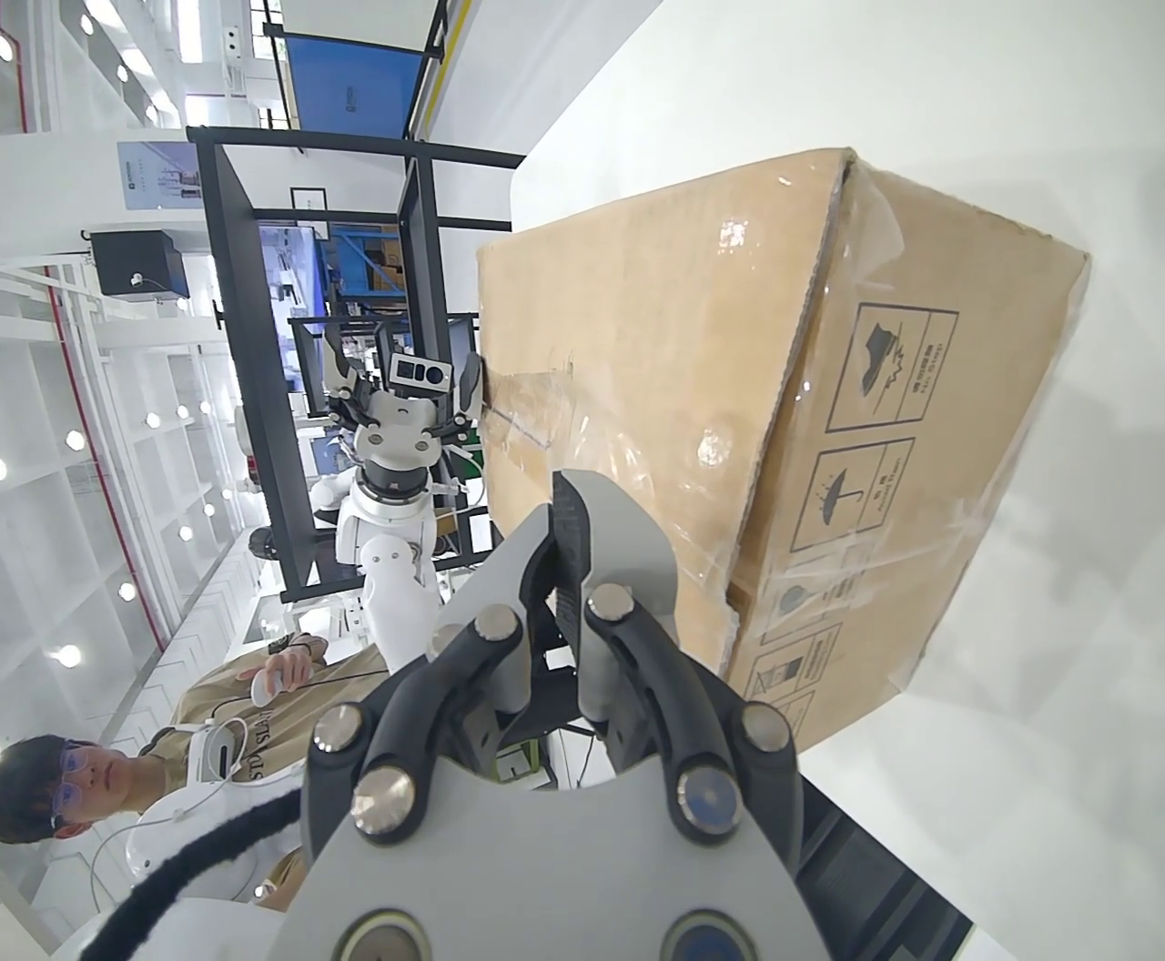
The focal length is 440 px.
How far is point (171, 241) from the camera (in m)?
2.703
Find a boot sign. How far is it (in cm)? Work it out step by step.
Location: (898, 360)
Edges: (876, 426), (910, 306)
Size in the image = sqrt((910 - 876)**2 + (426 - 306)**2) = 125 px
Real size ~ 3.3 cm
Depth = focal length * real size / size in the image = 440 * 3.3 / 125 = 11.6 cm
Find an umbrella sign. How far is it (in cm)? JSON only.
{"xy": [843, 496], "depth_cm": 13.0}
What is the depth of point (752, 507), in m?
0.126
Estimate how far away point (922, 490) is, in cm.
15.1
